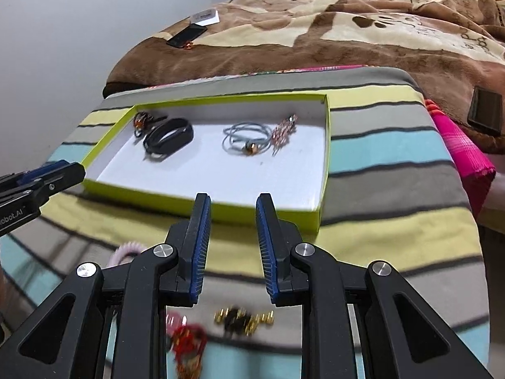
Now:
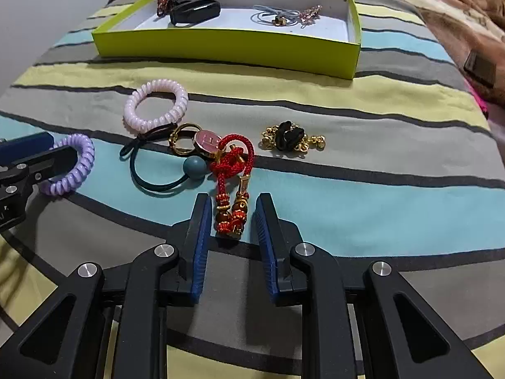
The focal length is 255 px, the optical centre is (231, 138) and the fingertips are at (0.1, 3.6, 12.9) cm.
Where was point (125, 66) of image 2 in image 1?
[107, 211]
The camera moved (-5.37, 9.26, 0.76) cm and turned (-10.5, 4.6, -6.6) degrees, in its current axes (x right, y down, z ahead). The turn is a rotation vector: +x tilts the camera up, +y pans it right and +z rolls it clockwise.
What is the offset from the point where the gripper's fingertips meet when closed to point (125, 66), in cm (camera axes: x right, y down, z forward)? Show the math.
Match in image 1: (107, 211)
Lens distortion: too large to triangulate
Estimated depth: about 23.9 cm
Right of the camera: about -11.0 cm
Down from the camera: about -7.4 cm
From the fingertips = (right, down, depth) - fingertips = (-11.0, -7.4, 23.9) - (0.1, 3.6, 12.9) = (-11.1, -11.0, 11.0) cm
Would closing now pinch that exact spot? no
